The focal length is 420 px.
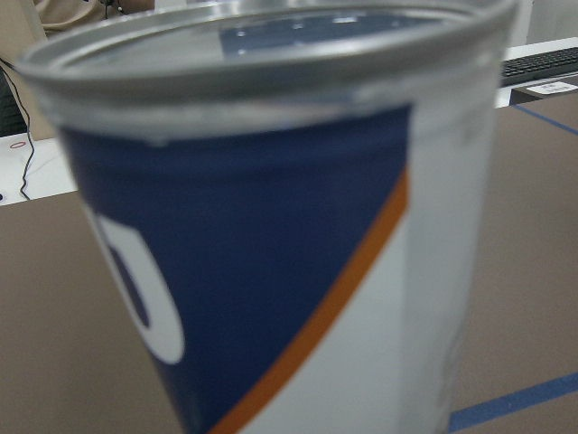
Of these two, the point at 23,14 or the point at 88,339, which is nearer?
the point at 88,339

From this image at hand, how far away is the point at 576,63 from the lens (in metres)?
1.05

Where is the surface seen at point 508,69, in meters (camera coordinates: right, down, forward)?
(0.552, -0.375, 1.049)

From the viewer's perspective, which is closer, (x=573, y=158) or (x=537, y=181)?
(x=537, y=181)

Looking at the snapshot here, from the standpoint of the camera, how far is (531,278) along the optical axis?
310 mm

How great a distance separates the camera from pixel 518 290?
30.1cm

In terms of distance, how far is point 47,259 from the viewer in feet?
1.31

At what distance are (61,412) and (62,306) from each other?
107 mm

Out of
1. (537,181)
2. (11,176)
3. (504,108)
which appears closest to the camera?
(537,181)

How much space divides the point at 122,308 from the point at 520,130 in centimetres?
50.3

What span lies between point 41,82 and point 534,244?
1.288ft

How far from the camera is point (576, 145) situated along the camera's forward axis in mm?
480

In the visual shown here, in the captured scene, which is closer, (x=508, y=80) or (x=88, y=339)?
(x=88, y=339)

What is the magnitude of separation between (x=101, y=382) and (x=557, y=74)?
119.9 centimetres

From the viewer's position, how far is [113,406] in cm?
25.7

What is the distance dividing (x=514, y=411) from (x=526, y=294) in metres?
0.10

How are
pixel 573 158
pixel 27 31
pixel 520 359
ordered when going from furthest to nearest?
1. pixel 27 31
2. pixel 573 158
3. pixel 520 359

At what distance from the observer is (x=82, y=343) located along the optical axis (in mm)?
304

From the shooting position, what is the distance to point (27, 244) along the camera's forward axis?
42.6 cm

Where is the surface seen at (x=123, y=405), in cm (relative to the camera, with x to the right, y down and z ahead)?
(-10.2, 11.5, 25.7)

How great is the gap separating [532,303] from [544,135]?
0.31 metres

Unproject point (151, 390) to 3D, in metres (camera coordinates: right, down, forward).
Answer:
(-0.087, 0.108, 0.264)

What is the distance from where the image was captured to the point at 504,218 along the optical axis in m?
0.38
